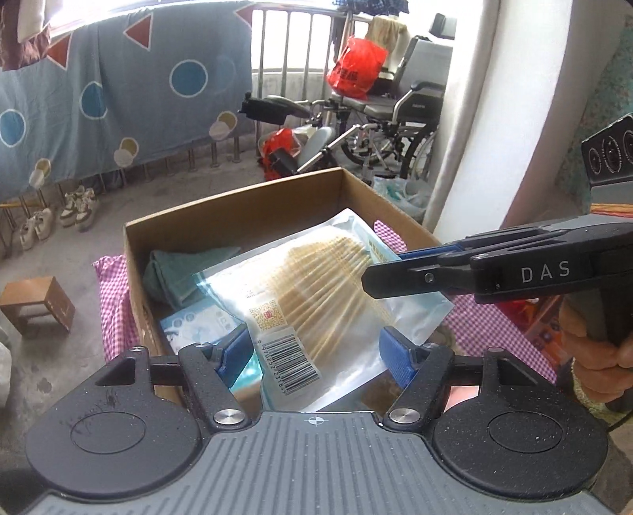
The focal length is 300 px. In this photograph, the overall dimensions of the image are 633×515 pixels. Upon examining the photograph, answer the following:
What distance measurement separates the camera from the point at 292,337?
13.2 cm

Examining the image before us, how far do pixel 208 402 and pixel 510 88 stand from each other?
113.0 cm

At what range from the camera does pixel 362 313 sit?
0.492 feet

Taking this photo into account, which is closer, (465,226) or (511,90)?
(511,90)

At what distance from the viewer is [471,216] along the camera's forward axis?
1072 millimetres

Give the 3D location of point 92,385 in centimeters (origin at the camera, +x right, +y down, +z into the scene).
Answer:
(-6.1, 3.3, 5.8)

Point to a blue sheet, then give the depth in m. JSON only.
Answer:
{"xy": [119, 99], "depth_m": 1.102}

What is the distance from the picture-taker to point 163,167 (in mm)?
1547

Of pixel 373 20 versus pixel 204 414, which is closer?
pixel 204 414

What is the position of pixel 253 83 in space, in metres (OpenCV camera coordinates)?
(-0.373, -1.038, 1.486)

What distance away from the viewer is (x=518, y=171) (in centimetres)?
81.9

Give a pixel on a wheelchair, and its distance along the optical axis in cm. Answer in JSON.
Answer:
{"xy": [396, 111], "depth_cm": 110.4}

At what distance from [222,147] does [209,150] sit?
0.273ft

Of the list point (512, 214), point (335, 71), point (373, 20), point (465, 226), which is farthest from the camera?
point (373, 20)

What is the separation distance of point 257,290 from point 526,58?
3.546 ft

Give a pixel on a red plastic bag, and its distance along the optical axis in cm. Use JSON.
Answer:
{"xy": [356, 67], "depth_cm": 118.2}

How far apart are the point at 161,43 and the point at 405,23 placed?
158.7 cm

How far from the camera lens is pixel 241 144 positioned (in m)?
1.74

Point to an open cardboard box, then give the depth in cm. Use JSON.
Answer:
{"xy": [237, 206], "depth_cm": 42.6}

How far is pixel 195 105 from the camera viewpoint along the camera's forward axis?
1.36m

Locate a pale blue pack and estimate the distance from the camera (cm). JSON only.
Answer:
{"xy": [198, 323], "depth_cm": 34.7}

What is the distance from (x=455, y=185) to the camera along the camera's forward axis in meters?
1.10

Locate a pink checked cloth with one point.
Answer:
(113, 301)
